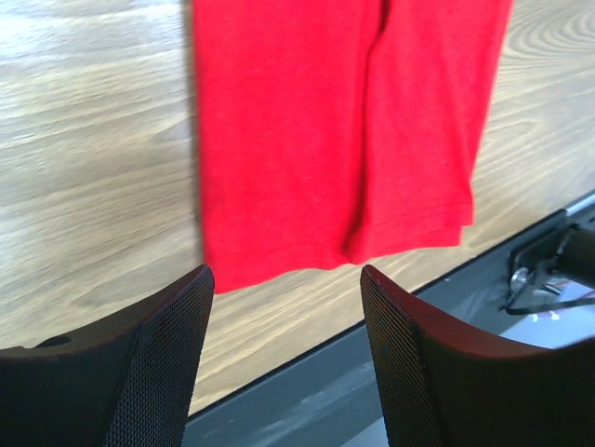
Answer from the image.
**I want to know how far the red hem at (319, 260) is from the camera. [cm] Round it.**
25 cm

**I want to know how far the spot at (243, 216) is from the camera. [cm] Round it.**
21 cm

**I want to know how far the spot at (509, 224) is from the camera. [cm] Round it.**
37 cm

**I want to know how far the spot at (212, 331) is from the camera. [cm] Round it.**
23 cm

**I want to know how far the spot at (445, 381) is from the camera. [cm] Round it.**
6 cm

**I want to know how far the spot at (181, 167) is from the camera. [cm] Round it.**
19 cm

